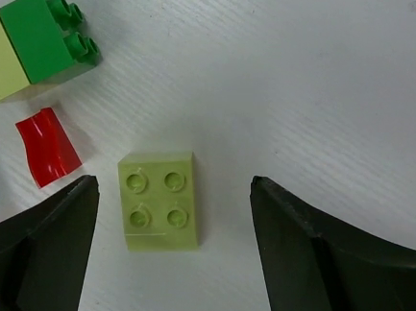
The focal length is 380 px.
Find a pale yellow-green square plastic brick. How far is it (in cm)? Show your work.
Location: (160, 200)
Opposite edges: (155, 153), (161, 250)
Size in pixels = sqrt((161 - 155)^2 + (250 - 153)^2) = 97 px
Actual size: about 4.3 cm
Depth = focal length * actual size / size in pixels = 380 * 4.3 / 97 = 16.8 cm
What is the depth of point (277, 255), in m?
0.112
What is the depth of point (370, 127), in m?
0.167
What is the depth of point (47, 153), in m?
0.169
